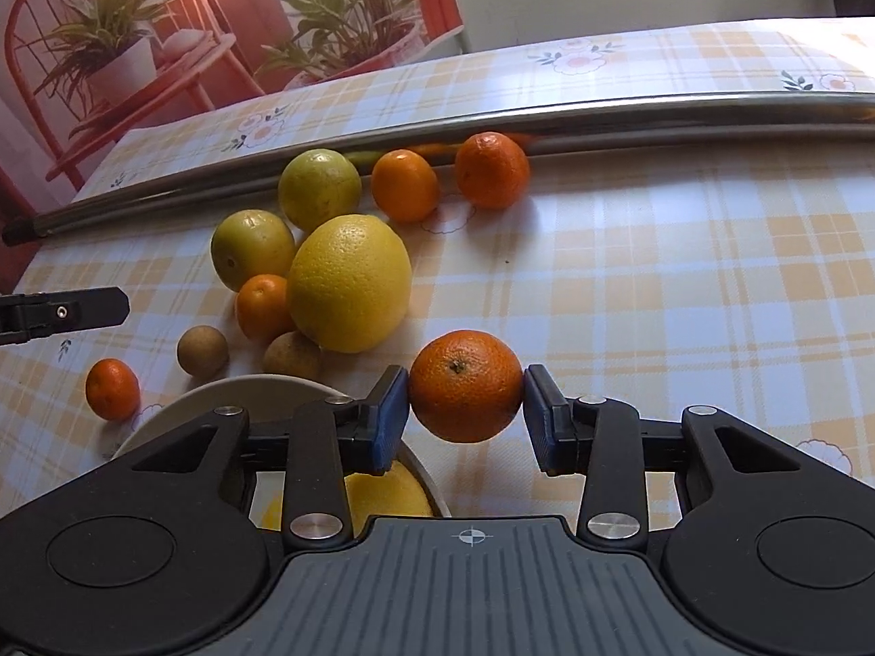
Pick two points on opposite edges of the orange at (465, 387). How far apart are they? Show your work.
Actual size: about 3.0 cm
Endpoints: (465, 330), (465, 443)
Size in pixels = 443 - 330 = 113 px
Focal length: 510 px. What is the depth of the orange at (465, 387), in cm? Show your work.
Depth = focal length * actual size / size in pixels = 510 * 3.0 / 113 = 13.5 cm
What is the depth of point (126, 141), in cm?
54.5
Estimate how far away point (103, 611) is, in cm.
3.4
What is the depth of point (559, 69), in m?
0.347
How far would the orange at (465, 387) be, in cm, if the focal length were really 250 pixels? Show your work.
Depth = focal length * actual size / size in pixels = 250 * 3.0 / 113 = 6.6 cm
